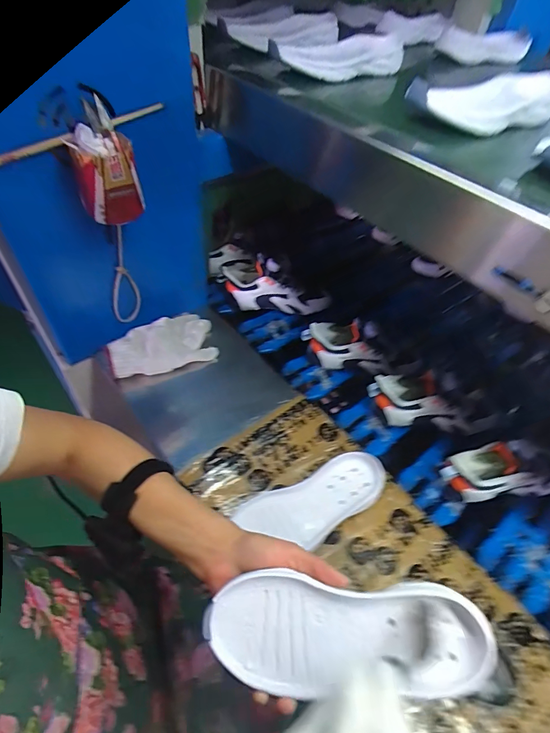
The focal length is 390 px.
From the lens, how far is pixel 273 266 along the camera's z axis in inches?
30.54

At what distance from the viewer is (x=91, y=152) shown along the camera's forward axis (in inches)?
17.48

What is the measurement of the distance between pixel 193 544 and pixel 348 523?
0.228 meters

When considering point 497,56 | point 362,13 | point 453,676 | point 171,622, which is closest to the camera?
point 453,676

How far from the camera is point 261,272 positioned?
77.4 centimetres

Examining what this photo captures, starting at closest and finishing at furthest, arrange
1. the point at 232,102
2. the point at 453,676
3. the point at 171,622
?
the point at 453,676, the point at 171,622, the point at 232,102

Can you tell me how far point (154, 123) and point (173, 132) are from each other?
0.041 m

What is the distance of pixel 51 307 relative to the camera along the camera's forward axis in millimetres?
614

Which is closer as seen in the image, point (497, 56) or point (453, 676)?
point (453, 676)

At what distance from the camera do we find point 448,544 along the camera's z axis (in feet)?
1.659

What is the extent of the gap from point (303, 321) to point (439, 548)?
478 millimetres

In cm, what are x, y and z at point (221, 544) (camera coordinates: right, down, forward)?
(-5.2, 17.3, 37.8)

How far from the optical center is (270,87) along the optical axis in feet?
1.763

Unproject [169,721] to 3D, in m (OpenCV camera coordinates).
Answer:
(-0.120, 0.404, 0.440)

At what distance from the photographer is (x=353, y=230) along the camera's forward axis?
3.431 feet

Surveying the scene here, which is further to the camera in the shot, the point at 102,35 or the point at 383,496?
the point at 383,496

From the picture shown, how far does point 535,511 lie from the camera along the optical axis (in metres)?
0.575

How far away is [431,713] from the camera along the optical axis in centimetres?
39.7

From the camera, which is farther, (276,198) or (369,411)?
(276,198)

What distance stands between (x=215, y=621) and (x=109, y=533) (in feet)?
0.509

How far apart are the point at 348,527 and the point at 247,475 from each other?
15.4cm

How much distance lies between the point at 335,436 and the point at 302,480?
10.3 centimetres

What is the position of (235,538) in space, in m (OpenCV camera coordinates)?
(-0.039, 0.169, 0.380)
